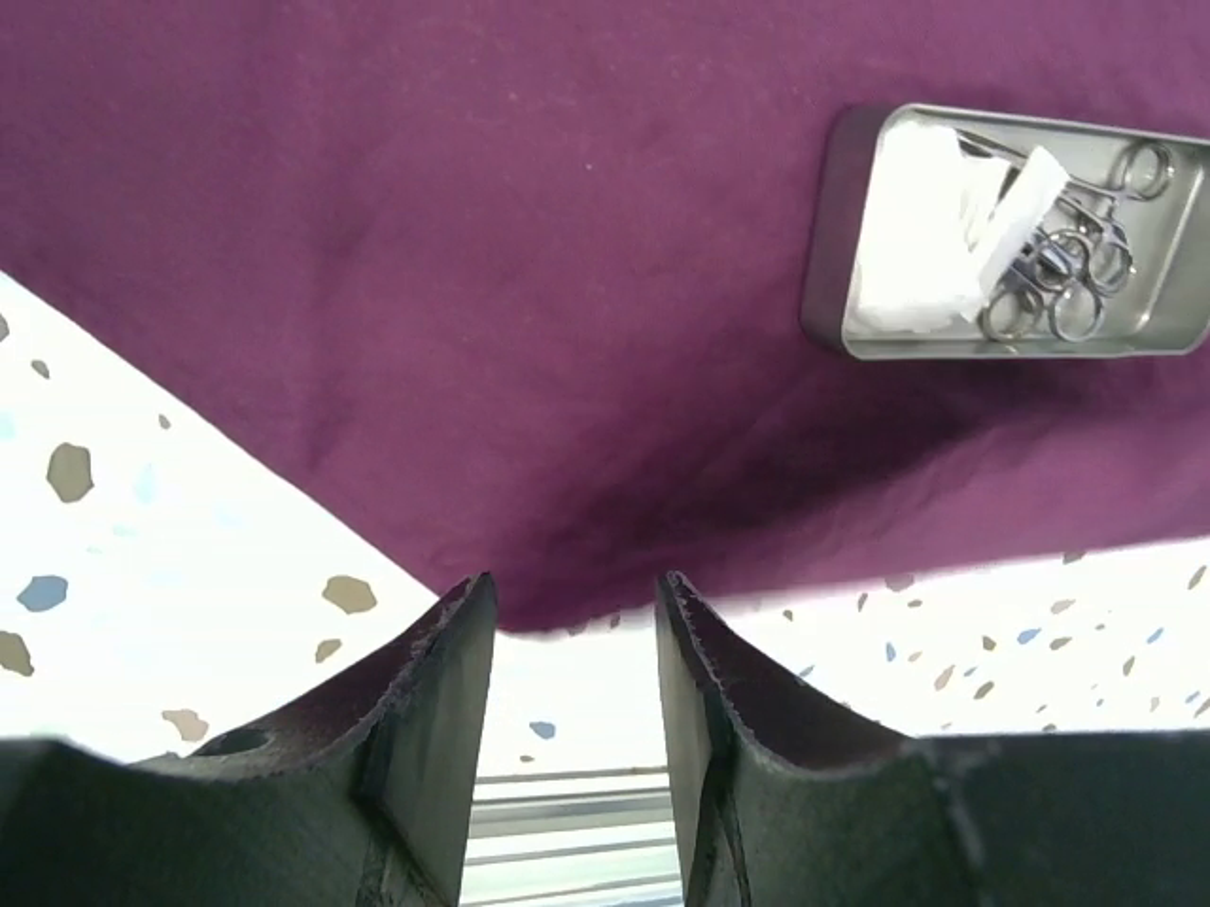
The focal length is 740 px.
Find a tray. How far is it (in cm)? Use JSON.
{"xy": [827, 265], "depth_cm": 26.9}
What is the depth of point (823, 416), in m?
0.313
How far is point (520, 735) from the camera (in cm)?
33.5
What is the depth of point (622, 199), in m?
0.247
